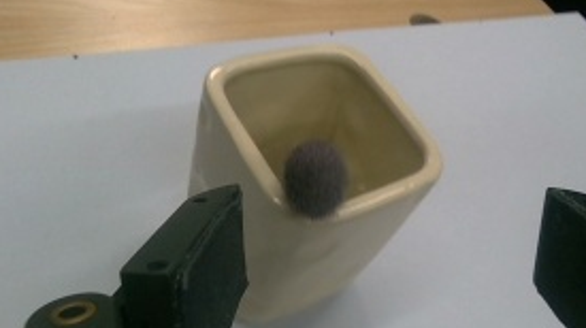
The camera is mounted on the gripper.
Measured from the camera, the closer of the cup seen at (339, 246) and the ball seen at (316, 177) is the ball.
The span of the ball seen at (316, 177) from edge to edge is 1.9 cm.
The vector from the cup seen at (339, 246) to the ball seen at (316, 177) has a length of 5.9 cm.
